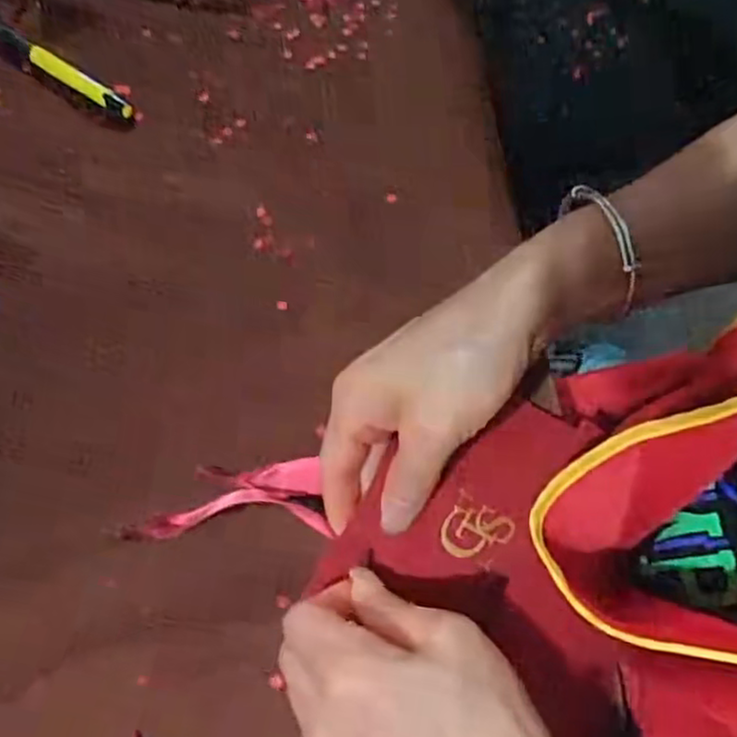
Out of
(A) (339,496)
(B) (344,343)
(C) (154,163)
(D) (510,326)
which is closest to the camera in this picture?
(D) (510,326)

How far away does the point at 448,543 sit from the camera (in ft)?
1.002

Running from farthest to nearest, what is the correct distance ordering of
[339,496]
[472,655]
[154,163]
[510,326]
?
[154,163]
[339,496]
[510,326]
[472,655]

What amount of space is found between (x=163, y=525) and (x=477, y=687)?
0.167 metres

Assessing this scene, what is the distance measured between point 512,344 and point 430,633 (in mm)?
109

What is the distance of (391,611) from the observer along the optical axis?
261mm

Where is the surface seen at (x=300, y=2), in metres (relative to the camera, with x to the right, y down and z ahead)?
(-0.042, -0.229, 0.434)

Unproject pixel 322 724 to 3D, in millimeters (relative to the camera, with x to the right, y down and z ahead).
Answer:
(-15, 117, 229)

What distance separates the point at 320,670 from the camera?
238 millimetres

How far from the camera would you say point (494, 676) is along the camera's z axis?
231 millimetres

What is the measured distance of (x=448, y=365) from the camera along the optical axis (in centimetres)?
26.6

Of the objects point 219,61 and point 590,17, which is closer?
point 219,61

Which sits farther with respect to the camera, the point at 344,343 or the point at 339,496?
the point at 344,343

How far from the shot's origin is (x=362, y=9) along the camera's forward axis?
17.19 inches

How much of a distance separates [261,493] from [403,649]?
111 mm

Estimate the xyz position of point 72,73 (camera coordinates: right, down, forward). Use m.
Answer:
(-0.174, -0.174, 0.410)

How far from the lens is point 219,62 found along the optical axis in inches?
16.41

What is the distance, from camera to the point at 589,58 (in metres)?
0.499

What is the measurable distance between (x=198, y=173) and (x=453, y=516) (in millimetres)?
257

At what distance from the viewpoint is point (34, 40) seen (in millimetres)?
418

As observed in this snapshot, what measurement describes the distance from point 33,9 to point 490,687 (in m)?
0.444

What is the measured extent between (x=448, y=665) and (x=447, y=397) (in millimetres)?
95

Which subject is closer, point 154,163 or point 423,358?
point 423,358
